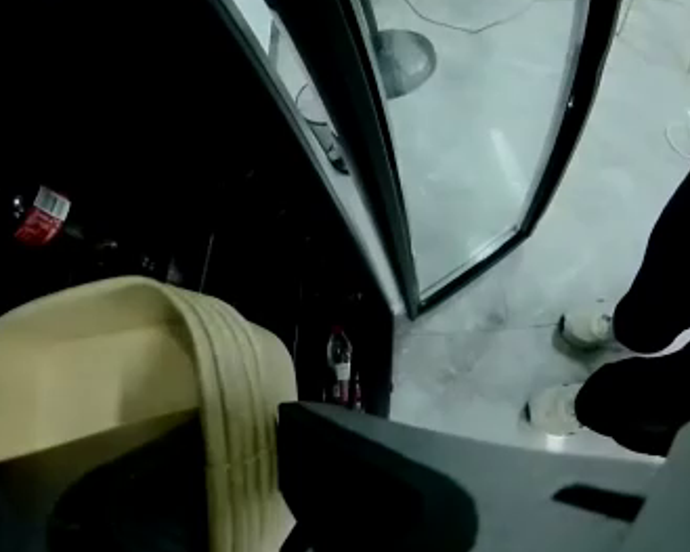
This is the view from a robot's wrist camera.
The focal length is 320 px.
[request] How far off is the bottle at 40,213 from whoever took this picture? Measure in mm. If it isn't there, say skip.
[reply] 182 mm.
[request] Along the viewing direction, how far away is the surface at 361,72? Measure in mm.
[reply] 183 mm.
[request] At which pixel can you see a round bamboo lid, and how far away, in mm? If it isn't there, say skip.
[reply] skip
